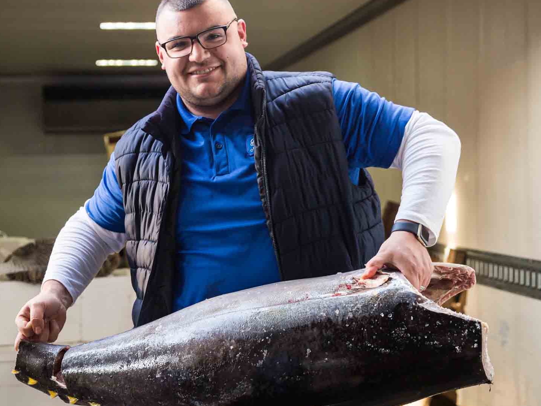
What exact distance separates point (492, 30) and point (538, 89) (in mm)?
416

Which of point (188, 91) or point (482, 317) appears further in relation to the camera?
point (482, 317)

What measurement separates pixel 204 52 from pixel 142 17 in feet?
9.63

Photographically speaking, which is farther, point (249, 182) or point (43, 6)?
point (43, 6)

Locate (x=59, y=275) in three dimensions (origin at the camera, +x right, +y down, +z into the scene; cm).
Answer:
(-40, 14, 122)

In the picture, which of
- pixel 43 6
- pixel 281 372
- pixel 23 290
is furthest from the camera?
pixel 43 6

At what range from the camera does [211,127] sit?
121 cm

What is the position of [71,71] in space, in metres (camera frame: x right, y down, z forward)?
(-1.54, -1.02, 5.03)

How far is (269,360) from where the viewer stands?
2.83ft

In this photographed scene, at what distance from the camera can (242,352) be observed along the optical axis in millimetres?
877

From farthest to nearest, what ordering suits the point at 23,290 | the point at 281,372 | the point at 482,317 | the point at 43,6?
the point at 43,6, the point at 482,317, the point at 23,290, the point at 281,372

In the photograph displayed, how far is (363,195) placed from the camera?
48.5 inches

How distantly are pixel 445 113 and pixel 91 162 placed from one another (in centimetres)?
296

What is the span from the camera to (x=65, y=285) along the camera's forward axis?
1218 mm

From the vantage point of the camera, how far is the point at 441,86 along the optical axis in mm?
3290

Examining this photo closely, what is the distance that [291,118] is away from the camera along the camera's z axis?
118 centimetres

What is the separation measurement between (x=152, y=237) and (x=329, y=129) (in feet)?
1.24

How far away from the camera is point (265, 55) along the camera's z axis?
445cm

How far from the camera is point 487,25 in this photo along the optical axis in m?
2.87

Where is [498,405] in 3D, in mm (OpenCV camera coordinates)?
(1002, 891, 2908)

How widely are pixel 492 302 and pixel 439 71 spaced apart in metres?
1.16

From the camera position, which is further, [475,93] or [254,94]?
[475,93]

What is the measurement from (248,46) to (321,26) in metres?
0.71
